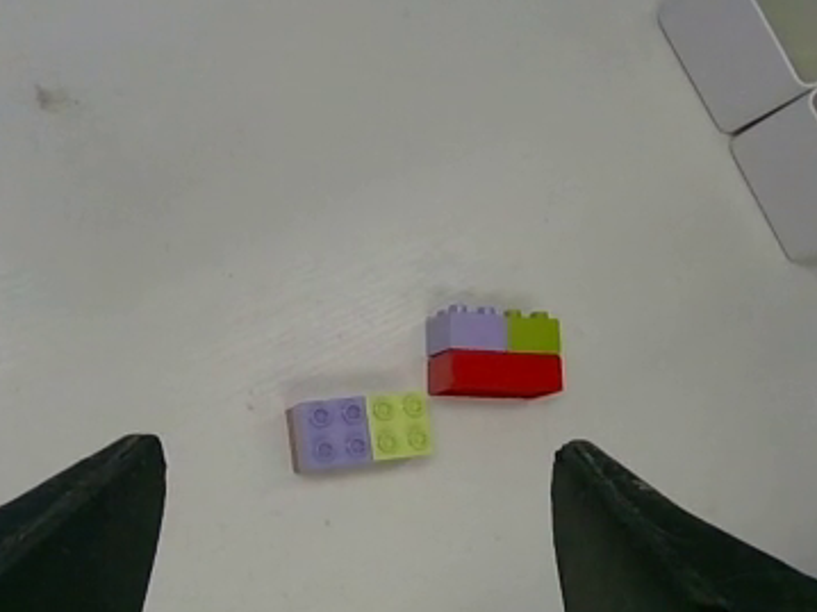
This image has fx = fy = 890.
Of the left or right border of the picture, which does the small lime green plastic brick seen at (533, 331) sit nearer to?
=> right
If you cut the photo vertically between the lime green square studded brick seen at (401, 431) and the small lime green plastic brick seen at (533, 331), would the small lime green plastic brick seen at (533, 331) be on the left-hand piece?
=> no
